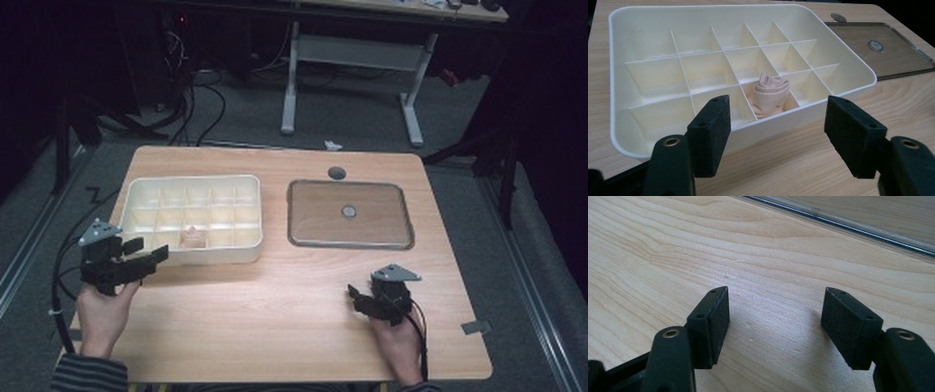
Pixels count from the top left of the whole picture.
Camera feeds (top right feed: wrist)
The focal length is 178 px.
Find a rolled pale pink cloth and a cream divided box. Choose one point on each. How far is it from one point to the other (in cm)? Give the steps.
Rolled pale pink cloth: pixel (770, 93), depth ~ 19.8 cm
Cream divided box: pixel (616, 52), depth ~ 18.1 cm
Gap in the image plane ~ 16.5 cm
Depth gap = 19.8 - 18.1 = 1.7 cm
Total distance = sqrt(gap in the image plane**2 + depth gap**2) = sqrt(16.5**2 + 1.7**2) = 16.6 cm
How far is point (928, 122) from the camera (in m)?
0.32
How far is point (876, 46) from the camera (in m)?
0.43
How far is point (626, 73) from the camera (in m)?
0.20
